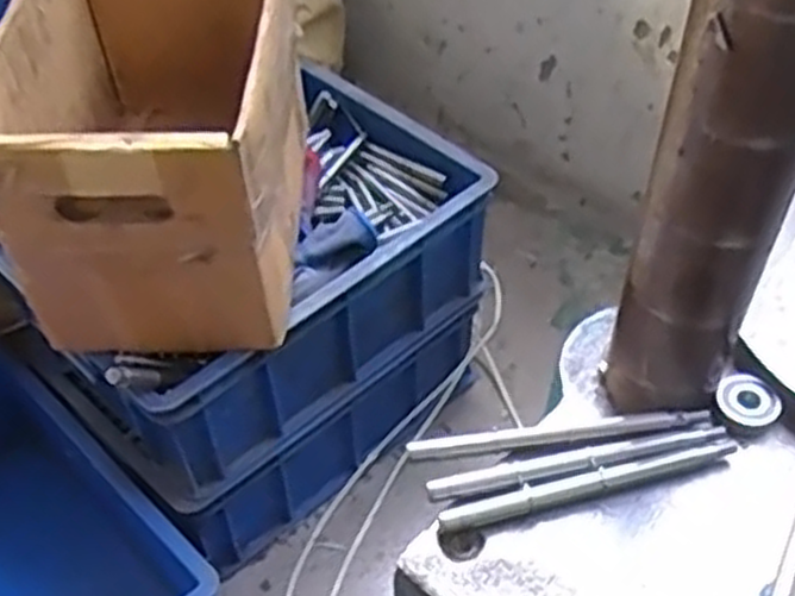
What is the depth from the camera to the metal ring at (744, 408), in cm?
52.1
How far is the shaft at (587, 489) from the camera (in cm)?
49.1
